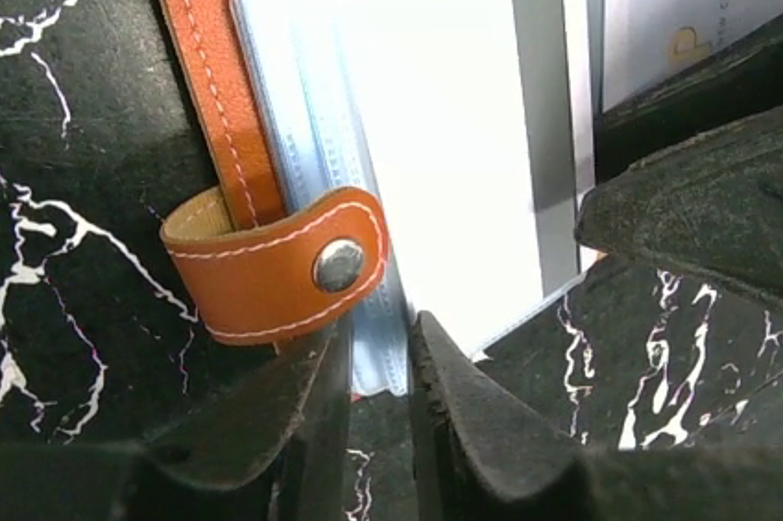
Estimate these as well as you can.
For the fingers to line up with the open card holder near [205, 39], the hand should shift 2.6 cm to the left.
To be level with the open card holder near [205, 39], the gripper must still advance 1.3 cm.
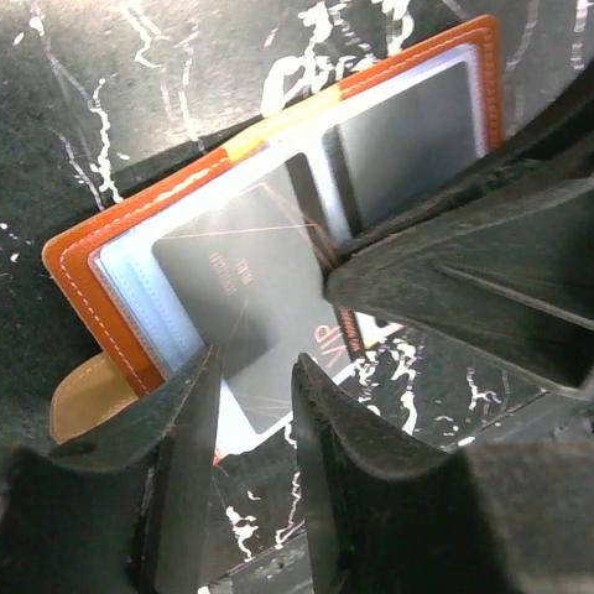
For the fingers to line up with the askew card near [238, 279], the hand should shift 0.5 cm to the left.
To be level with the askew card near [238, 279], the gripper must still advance 2.0 cm.
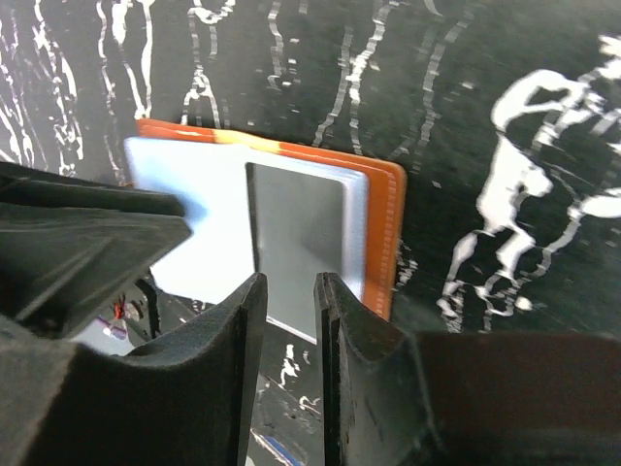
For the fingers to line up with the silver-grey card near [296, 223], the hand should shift 0.2 cm to the right.
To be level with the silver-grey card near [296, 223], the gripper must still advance 3.1 cm.
